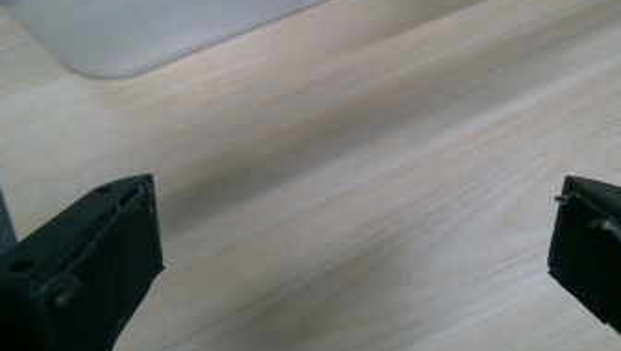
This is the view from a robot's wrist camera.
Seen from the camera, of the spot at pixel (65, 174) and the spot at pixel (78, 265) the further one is the spot at pixel (65, 174).
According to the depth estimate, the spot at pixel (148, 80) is 0.156 metres from the camera.
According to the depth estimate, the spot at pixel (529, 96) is 0.163 metres from the camera.
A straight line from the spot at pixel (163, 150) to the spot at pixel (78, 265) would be 0.090 metres long.
